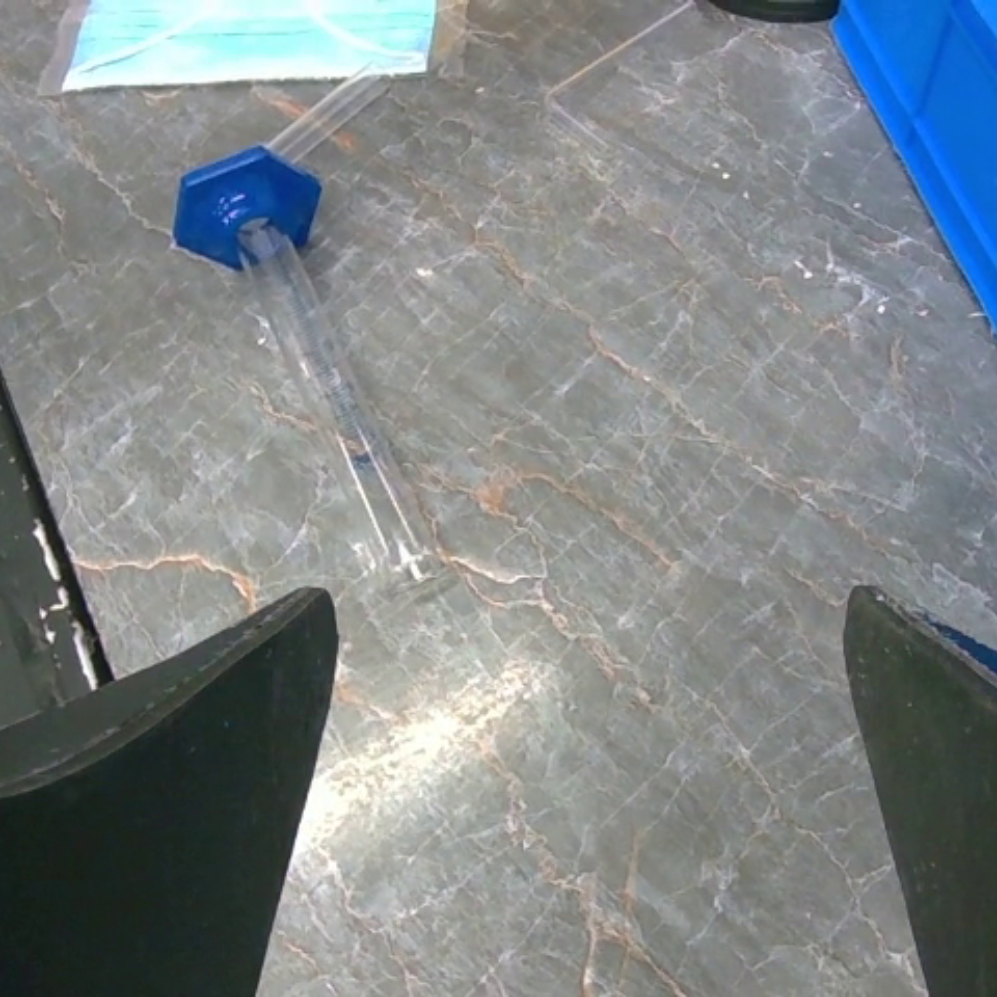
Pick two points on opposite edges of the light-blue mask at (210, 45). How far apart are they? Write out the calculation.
Actual size ~ 17.6 cm
Edge pixels: (71, 45), (430, 45)
Size in the image = 430 - 71 = 359 px
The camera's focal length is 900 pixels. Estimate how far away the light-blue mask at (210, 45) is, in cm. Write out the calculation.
Depth = focal length * actual size / size in the image = 900 * 17.6 / 359 = 44.1 cm
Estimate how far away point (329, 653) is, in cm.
14.5
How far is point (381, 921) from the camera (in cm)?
25.4
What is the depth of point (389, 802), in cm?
26.8
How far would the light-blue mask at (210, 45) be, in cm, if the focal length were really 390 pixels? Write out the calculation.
Depth = focal length * actual size / size in the image = 390 * 17.6 / 359 = 19.1 cm
